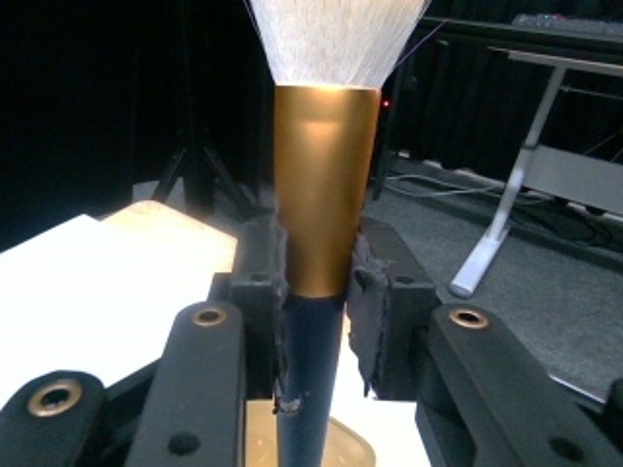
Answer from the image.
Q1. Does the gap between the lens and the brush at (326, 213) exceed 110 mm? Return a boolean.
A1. false

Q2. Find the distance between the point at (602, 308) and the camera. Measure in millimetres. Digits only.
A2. 1408

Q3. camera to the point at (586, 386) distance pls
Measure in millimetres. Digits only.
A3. 1155

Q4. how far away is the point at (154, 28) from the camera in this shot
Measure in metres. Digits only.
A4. 1.259

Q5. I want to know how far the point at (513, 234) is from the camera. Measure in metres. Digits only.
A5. 1.720

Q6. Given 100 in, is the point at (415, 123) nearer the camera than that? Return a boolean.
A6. true

